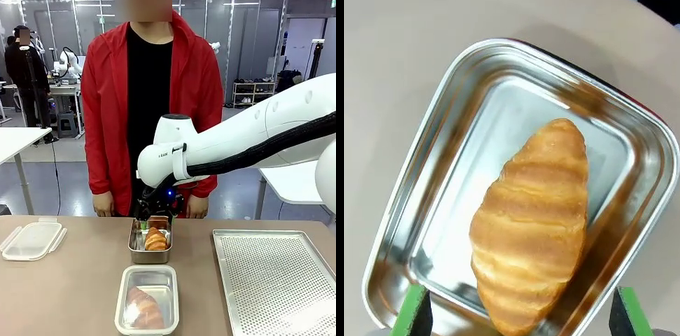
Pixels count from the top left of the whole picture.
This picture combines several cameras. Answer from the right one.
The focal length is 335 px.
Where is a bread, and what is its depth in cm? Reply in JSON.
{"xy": [532, 226], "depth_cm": 17.8}
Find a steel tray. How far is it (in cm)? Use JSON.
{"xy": [467, 155], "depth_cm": 21.1}
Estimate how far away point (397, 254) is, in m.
0.21
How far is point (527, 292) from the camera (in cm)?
18.9
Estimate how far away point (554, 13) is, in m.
0.19
